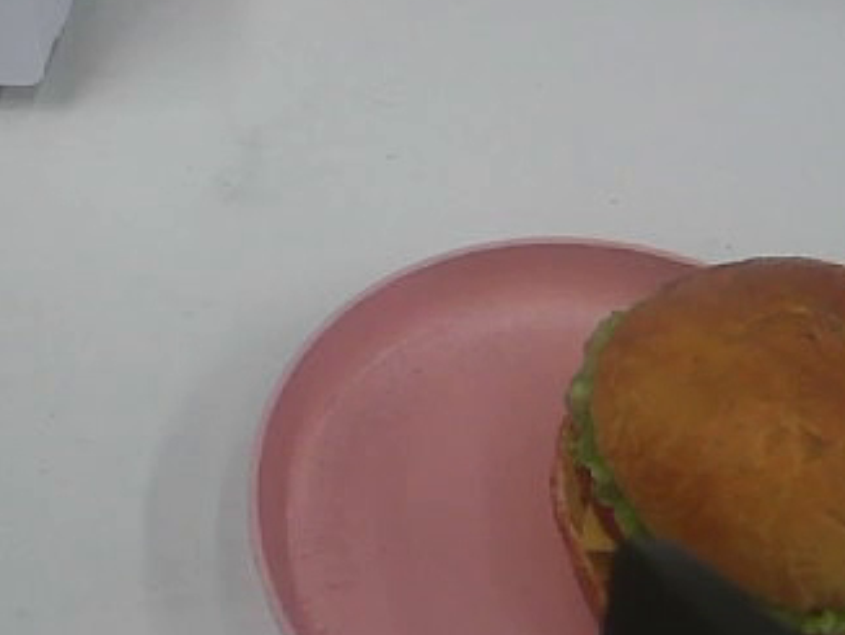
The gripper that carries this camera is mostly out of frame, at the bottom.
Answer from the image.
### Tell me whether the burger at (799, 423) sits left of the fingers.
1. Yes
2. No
2

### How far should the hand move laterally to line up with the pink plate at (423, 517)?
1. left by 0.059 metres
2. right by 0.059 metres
2

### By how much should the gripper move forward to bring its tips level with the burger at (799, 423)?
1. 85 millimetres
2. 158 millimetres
2

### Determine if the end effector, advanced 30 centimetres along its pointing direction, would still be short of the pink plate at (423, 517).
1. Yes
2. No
2

